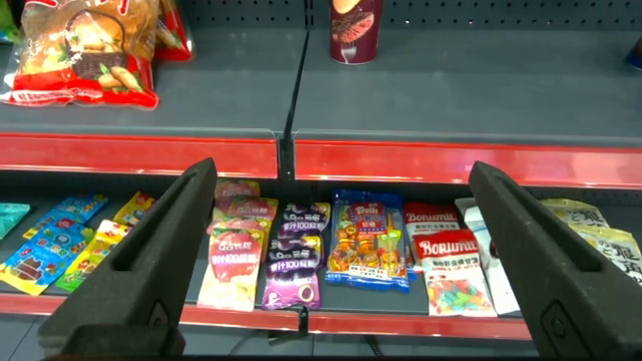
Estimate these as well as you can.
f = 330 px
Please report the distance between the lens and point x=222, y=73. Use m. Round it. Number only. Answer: 0.42
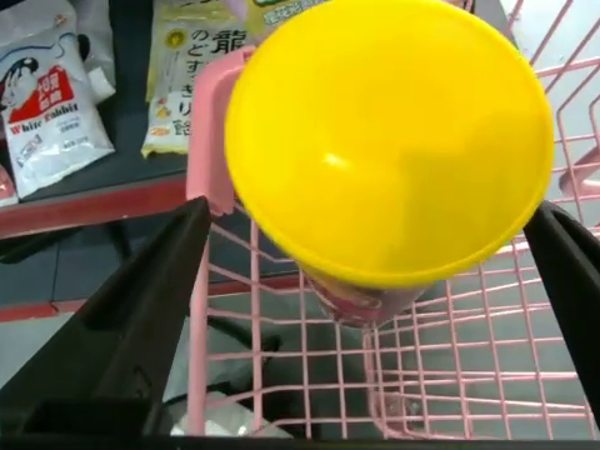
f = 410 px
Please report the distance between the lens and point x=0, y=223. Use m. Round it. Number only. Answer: 0.54
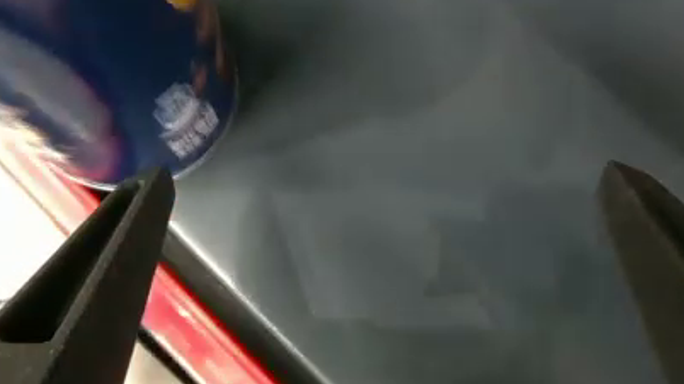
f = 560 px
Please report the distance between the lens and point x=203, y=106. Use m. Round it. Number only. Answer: 0.15
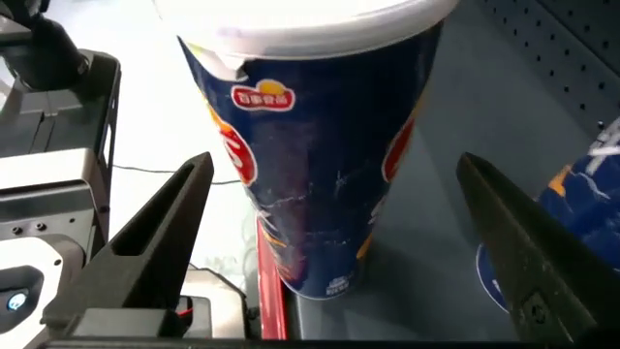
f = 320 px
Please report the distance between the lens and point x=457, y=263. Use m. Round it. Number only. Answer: 0.23
